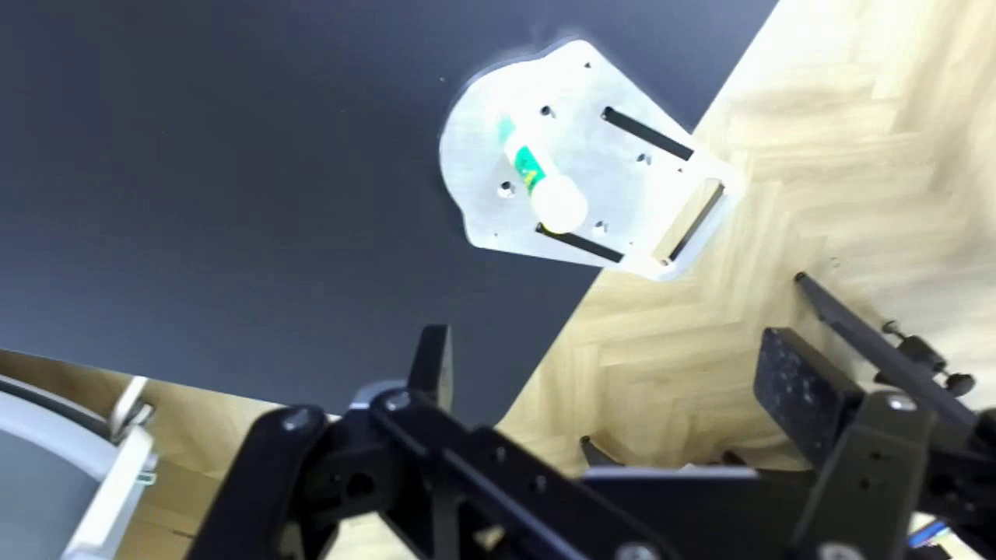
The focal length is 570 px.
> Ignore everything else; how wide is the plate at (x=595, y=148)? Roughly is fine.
7 inches
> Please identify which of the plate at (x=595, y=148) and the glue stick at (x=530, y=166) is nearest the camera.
The glue stick
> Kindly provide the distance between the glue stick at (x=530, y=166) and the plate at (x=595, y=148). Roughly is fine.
4 inches
